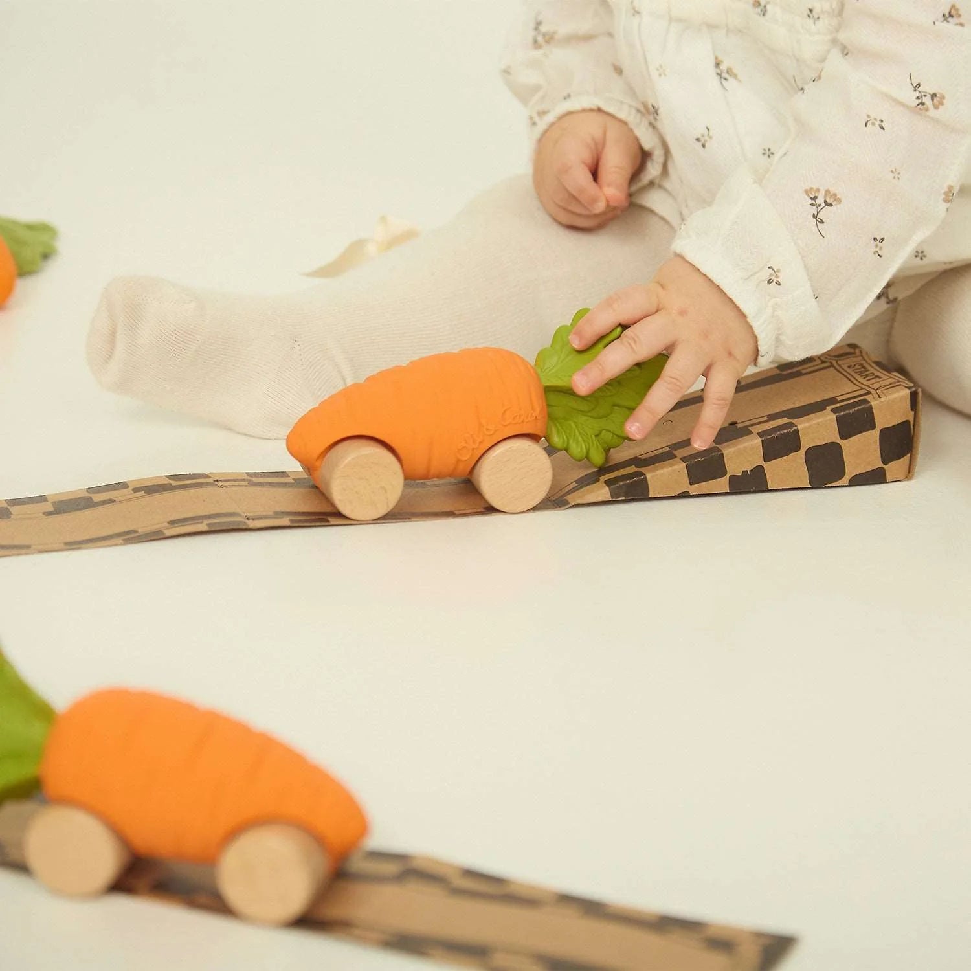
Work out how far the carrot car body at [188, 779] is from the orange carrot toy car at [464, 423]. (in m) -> Around 0.221 meters.
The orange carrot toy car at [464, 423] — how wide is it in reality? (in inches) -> Maybe 2.4 inches.
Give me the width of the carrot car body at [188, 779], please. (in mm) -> Somewhere near 44 millimeters.
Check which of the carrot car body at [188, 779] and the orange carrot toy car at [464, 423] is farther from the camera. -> The orange carrot toy car is farther.
